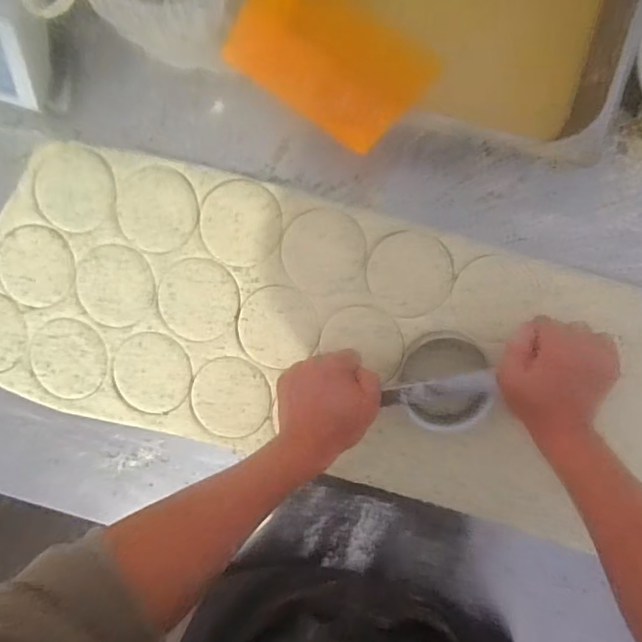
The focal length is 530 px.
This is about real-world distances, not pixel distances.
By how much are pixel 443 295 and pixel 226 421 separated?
304 millimetres

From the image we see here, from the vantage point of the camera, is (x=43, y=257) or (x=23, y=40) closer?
(x=23, y=40)

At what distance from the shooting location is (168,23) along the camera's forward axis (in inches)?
20.39

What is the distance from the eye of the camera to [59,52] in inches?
26.23

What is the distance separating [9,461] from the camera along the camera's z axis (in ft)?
2.284

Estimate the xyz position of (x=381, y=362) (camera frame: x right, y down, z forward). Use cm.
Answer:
(7.3, 4.8, 62.0)

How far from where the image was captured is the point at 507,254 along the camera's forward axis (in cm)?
58.8

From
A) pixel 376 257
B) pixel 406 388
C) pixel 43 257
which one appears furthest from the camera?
pixel 43 257

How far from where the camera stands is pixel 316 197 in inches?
24.21

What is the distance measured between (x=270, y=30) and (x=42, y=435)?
546 millimetres

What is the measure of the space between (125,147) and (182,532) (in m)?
0.466

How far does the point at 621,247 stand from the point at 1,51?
70.7 cm

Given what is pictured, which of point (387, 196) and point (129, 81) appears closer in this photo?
point (387, 196)

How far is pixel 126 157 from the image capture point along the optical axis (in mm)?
646

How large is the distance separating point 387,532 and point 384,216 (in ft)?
1.259

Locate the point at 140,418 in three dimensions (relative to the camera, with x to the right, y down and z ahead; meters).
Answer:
(-0.218, 0.119, 0.670)

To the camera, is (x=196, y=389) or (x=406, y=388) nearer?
(x=406, y=388)

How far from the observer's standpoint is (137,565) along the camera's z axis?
380mm

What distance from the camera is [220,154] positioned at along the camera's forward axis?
0.639 meters

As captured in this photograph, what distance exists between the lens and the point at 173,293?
64.6 centimetres

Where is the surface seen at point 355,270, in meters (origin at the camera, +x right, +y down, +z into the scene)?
(0.042, -0.059, 0.612)

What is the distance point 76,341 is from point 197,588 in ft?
1.239

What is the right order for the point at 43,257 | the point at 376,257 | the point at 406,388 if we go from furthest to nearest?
the point at 43,257 → the point at 376,257 → the point at 406,388
